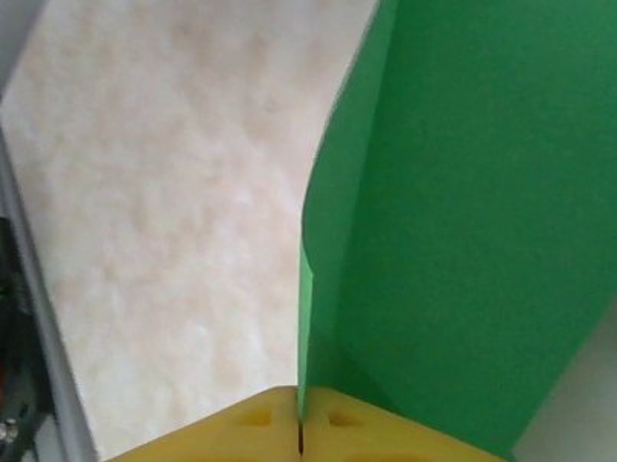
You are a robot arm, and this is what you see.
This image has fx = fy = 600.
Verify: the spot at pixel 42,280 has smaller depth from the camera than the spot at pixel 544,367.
no
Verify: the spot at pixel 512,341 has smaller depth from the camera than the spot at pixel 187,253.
yes
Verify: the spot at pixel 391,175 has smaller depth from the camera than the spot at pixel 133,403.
yes
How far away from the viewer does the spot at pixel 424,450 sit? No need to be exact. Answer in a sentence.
Along the camera's viewing axis, the spot at pixel 424,450 is 73 millimetres out.
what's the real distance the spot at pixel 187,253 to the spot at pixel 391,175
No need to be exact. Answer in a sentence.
The distance of the spot at pixel 187,253 from the spot at pixel 391,175 is about 189 millimetres.
